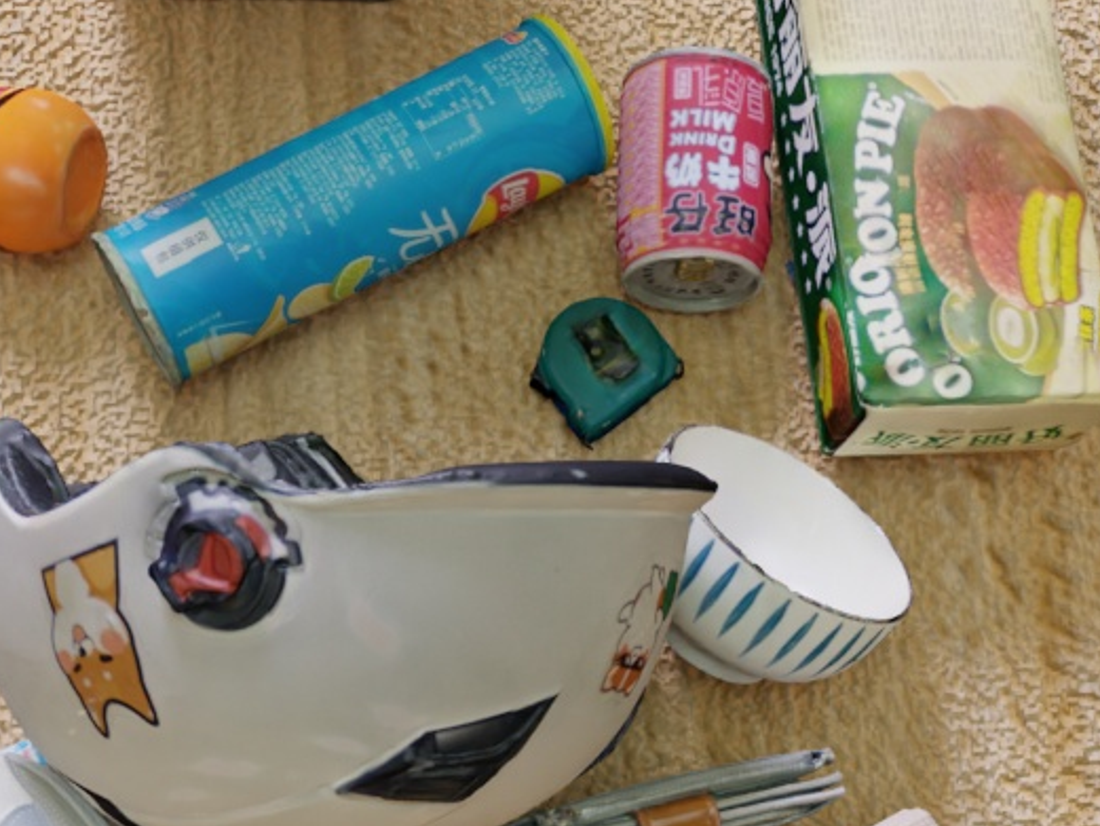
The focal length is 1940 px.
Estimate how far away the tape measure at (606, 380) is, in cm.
82.3
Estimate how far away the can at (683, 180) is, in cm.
82.2
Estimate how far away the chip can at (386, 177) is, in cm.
80.5
